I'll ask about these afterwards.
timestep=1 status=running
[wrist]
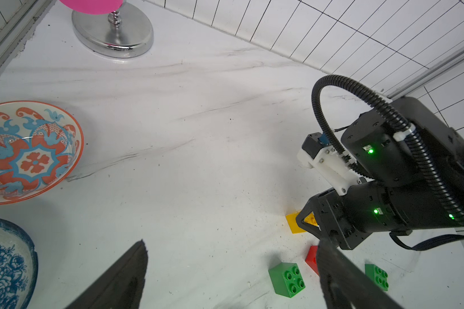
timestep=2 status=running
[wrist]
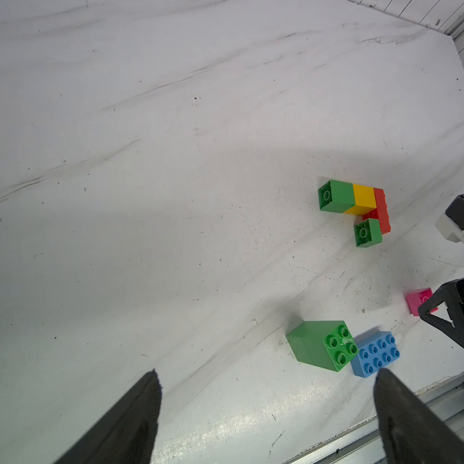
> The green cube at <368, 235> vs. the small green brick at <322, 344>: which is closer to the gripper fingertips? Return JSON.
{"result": "small green brick"}
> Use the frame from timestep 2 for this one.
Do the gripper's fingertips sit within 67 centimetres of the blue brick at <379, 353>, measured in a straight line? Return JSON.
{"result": true}
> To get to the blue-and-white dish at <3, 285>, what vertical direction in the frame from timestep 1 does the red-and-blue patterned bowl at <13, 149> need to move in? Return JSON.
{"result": "down"}
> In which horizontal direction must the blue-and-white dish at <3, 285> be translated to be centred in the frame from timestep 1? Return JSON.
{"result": "right"}
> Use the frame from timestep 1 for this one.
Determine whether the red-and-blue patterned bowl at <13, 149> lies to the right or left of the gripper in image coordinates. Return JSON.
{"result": "left"}
